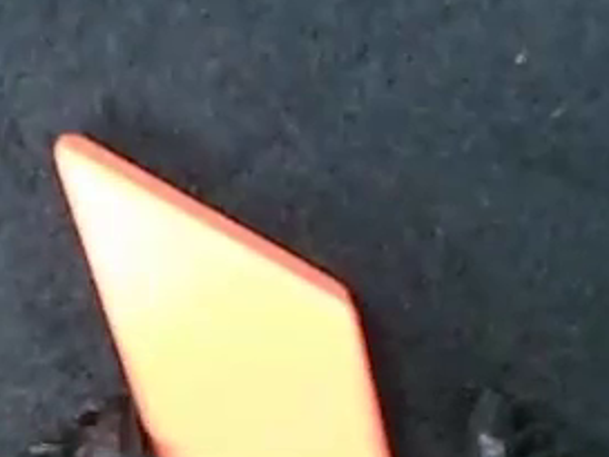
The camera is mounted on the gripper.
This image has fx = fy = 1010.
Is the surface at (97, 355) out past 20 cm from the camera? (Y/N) N.
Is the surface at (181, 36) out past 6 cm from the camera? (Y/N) Y.
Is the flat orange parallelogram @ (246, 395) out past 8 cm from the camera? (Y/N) Y.
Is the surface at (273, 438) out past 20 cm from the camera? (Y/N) N.
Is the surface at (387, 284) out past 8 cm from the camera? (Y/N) Y.
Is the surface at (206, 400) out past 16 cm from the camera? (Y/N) N.
